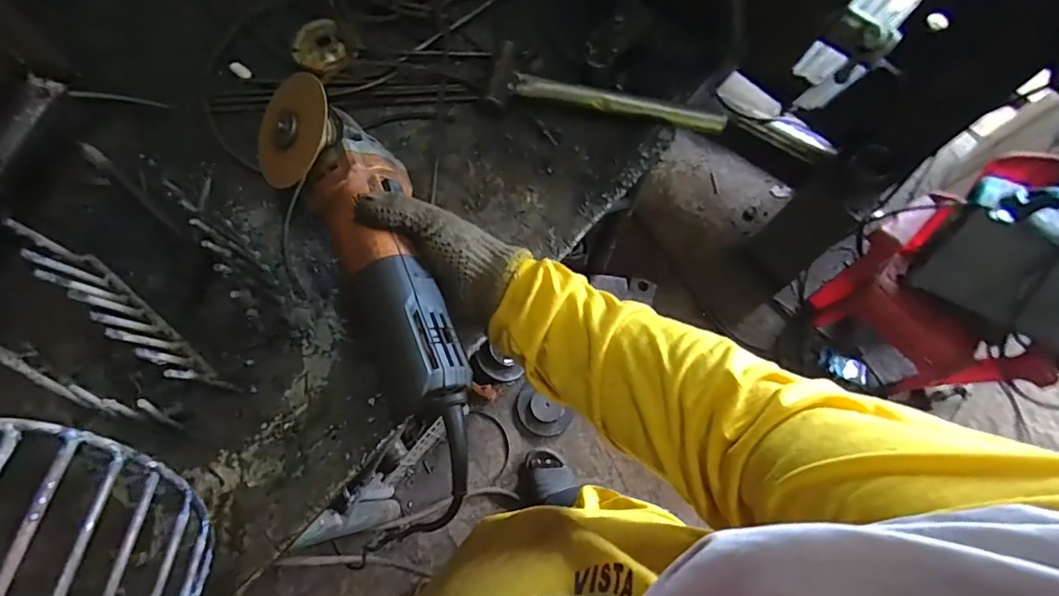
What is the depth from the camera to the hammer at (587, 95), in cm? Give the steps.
Edge pixels: (498, 54), (723, 131)
Actual size across the view ~ 24.3 cm
Size in the image = sqrt((723 - 498)**2 + (131 - 54)**2) = 238 px
Focal length ~ 510 px
Depth = focal length * actual size / size in the image = 510 * 24.3 / 238 = 52.1 cm
